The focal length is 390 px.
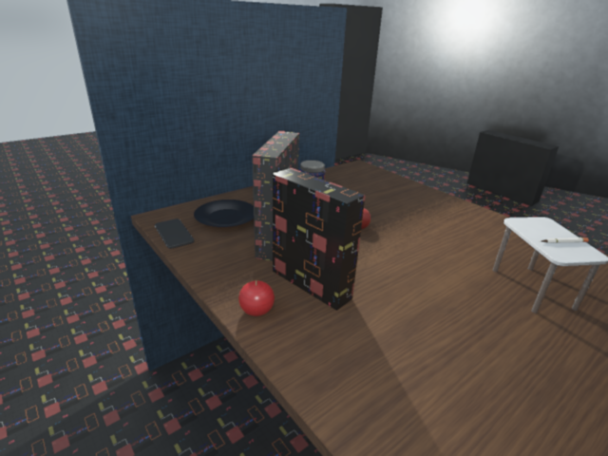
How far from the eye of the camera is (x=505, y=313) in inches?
31.44

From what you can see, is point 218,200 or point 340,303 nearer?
point 340,303

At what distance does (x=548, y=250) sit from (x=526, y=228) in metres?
0.091

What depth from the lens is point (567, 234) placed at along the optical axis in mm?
829

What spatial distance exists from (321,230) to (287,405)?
309 millimetres

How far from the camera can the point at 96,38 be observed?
103.1cm

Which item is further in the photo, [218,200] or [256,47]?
[256,47]

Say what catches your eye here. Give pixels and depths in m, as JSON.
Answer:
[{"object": "phone", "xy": [174, 234], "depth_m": 1.015}, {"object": "box", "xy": [316, 235], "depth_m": 0.750}, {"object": "plate", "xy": [224, 213], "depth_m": 1.142}]

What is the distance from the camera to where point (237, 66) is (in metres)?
1.309

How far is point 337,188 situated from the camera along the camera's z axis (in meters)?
0.725

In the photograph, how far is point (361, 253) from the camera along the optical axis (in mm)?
983

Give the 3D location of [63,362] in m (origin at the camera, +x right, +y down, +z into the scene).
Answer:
(-1.009, 0.563, 1.618)

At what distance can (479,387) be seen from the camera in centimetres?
63.2

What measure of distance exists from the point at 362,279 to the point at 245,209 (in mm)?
448

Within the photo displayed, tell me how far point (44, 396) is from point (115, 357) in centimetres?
27.1

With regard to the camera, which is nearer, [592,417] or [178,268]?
[592,417]

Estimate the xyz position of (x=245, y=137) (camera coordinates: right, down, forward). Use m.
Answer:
(-0.217, -0.338, 1.437)

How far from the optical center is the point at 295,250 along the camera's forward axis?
2.658 feet
